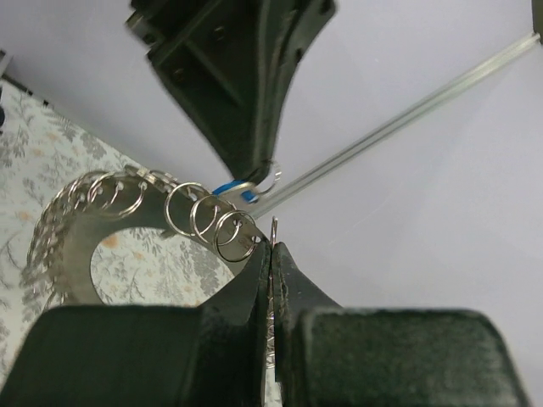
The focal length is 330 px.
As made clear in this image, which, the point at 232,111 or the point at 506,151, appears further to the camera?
the point at 506,151

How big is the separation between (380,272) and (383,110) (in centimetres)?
44.3

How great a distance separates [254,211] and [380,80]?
0.547 m

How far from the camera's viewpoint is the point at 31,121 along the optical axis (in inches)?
23.23

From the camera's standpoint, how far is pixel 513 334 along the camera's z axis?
0.610 metres

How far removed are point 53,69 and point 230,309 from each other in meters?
0.788

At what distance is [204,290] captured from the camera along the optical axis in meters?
0.751

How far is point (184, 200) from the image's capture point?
0.143 meters

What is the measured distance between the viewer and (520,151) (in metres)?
0.740

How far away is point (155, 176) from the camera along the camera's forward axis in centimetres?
14.5

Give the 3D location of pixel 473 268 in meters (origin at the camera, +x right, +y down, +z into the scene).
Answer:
(0.420, 0.129, 0.693)

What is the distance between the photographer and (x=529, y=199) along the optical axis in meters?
0.691

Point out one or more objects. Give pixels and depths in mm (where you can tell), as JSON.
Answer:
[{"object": "keyring", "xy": [81, 246]}, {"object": "blue key", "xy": [229, 188], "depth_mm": 147}]

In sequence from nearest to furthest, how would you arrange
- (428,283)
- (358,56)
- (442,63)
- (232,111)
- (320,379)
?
(320,379), (232,111), (428,283), (358,56), (442,63)

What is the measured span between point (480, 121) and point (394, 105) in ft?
0.711

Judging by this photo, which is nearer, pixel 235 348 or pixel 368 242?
pixel 235 348

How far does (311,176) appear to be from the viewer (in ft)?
3.381

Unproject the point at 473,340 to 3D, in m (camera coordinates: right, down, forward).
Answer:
(0.020, 0.013, 0.032)
